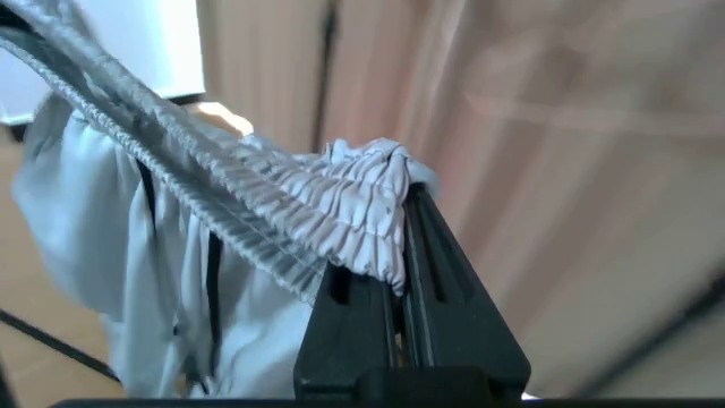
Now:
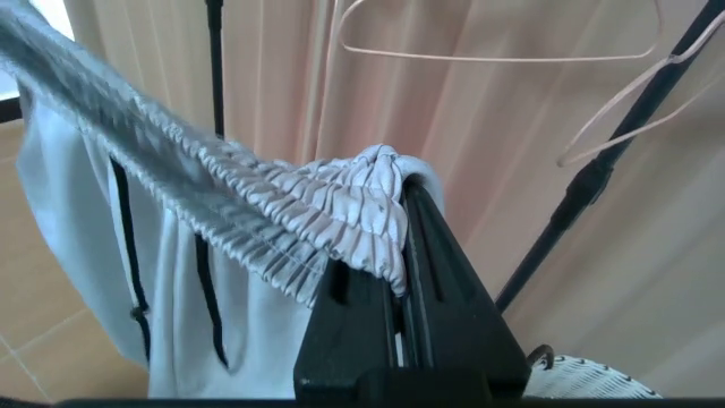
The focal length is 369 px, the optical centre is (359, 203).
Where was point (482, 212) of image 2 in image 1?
[582, 266]
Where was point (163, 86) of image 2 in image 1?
[270, 100]
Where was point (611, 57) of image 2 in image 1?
out of view
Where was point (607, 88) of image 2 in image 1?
out of view
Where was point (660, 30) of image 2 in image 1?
out of view
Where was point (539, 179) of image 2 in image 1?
[660, 242]
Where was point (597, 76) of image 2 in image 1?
out of view
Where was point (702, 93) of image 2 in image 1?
out of view
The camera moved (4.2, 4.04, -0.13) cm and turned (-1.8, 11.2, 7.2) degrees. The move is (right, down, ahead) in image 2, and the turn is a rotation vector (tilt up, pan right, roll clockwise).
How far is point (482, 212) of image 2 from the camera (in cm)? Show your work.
Same point in image 1: (582, 266)
Lens distortion: small
Corrected for the turn = (582, 266) rotated by (1.8, -11.2, -7.2) degrees = (497, 228)
Disparity in y = 228 - 212 = 16 px
Pixels from centre = 228 - 203 = 25 px
Depth = (focal length · move down - pixels from centre · move ahead) / disparity = (369 · 4.04 - 25 · (-0.13)) / 16 = (1490.76 - (-3.25)) / 16 = 1494.01 / 16 = 93.4 cm
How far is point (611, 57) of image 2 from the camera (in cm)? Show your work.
Same point in image 1: out of view, so can't triangulate
Estimated depth ≈ 62.6 cm
